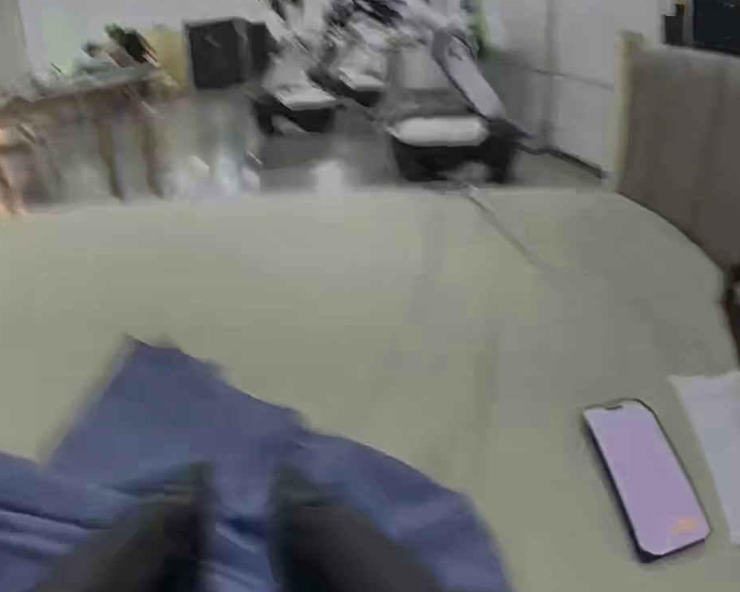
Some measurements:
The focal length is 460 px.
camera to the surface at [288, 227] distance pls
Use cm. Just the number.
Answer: 80.2
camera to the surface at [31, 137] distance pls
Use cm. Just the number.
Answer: 230.6
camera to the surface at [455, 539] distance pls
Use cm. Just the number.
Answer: 29.9
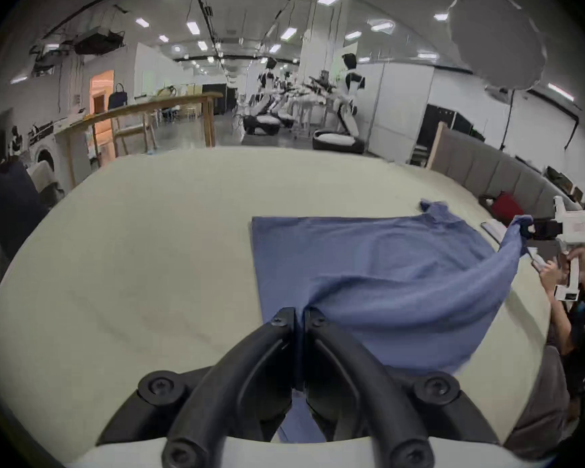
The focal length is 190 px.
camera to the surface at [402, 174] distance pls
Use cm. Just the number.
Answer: 81.0
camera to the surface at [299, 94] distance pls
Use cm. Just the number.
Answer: 362.1
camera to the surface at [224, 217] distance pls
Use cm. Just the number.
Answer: 36.3
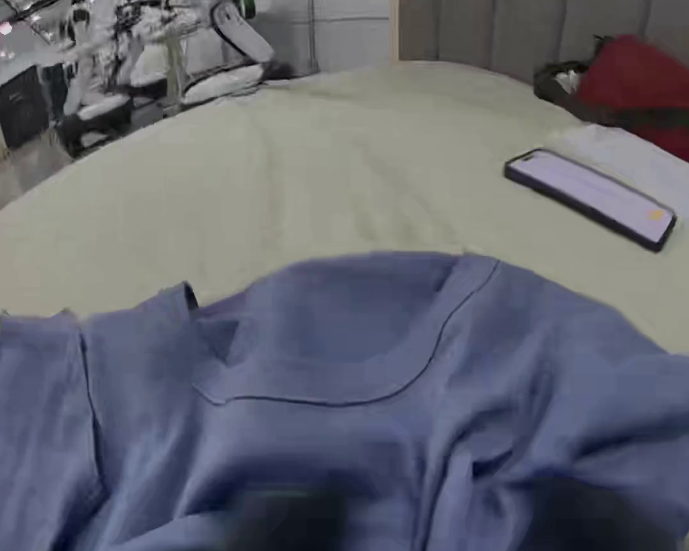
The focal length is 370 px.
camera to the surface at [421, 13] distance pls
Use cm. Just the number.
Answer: 83.2
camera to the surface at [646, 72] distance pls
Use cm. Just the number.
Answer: 40.3
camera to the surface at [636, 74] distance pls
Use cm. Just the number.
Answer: 41.6
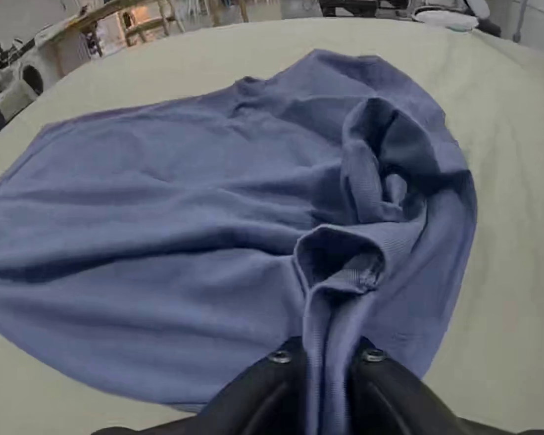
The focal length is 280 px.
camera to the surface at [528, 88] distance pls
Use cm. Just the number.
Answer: 26.6
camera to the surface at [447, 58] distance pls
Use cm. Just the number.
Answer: 35.2
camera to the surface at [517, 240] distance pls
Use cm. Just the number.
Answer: 12.7
